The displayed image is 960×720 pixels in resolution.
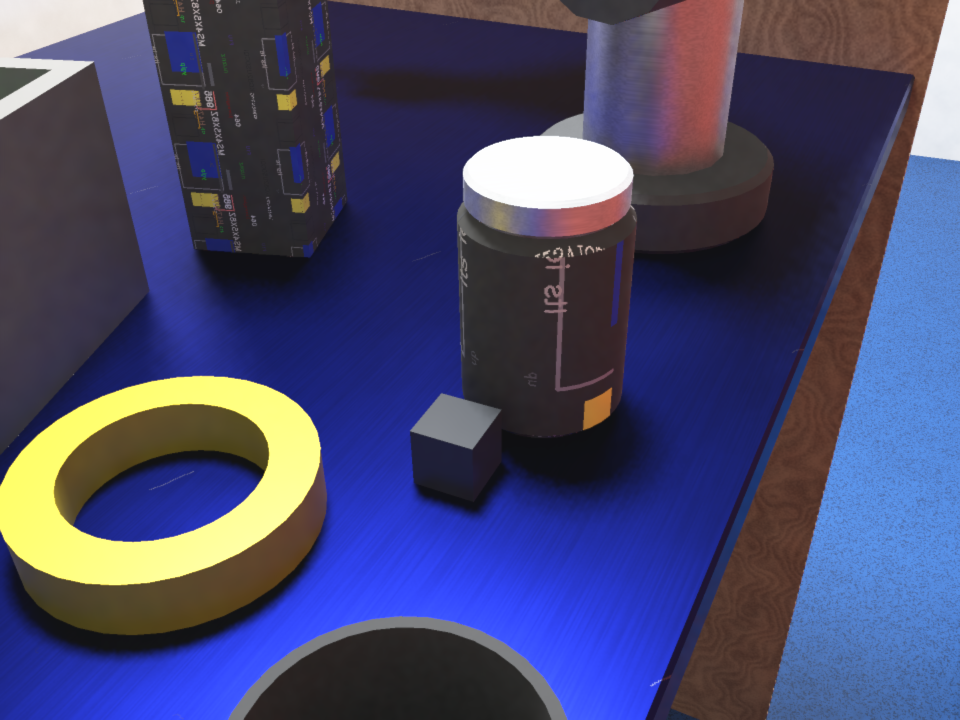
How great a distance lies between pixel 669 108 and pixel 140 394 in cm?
30.3

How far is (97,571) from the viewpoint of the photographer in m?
0.309

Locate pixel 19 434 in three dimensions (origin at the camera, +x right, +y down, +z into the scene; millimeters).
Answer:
(-194, 31, 406)

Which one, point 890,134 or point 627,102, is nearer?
point 627,102

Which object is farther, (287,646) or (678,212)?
(678,212)

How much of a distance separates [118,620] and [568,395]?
18.1cm

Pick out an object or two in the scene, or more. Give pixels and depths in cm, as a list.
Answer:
- jar (545, 282): 35.0 cm

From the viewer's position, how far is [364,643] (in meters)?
0.205

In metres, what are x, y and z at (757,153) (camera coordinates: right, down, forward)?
(0.159, -0.119, 0.552)

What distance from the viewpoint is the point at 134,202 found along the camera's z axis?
0.592 m

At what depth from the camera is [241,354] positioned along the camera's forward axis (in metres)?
0.453

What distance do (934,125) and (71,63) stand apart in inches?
112.18

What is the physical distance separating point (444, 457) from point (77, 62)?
251 mm

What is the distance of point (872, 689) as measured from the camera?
1334 mm

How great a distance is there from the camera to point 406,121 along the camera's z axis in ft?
2.290

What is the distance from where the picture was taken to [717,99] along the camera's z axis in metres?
0.515

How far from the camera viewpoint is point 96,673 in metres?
0.305
